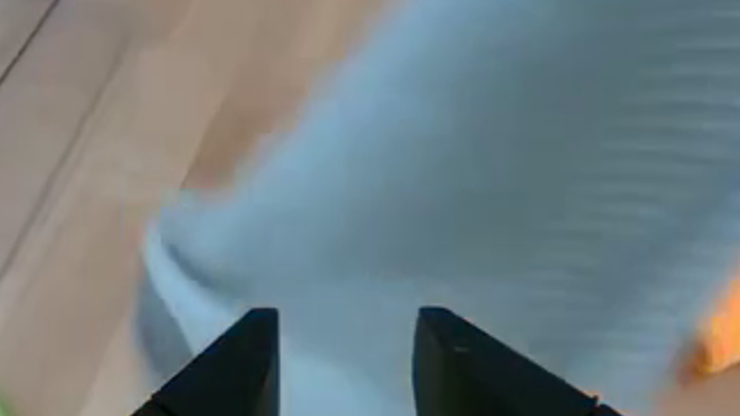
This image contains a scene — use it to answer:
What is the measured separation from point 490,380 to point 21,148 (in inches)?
13.62

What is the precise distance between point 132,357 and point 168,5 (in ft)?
0.81

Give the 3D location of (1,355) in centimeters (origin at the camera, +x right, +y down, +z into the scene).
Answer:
(-15.3, 6.1, 29.0)

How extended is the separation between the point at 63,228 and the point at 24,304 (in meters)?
0.04

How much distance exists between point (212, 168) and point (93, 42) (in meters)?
0.13

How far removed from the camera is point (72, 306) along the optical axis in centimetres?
30.8

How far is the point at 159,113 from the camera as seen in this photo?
0.39 meters

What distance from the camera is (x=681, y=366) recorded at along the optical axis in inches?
12.90

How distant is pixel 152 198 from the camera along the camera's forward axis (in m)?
0.35

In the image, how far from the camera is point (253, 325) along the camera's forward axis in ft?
0.32

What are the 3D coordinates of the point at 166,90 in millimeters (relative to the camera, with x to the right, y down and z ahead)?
(-114, -65, 404)

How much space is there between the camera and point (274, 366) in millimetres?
86

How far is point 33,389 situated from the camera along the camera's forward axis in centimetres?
28.2

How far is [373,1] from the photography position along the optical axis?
481mm

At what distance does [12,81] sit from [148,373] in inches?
5.11

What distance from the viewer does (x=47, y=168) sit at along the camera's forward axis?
1.173 feet

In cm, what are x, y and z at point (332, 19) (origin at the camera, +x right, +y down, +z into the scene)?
(-2.5, -11.6, 46.3)
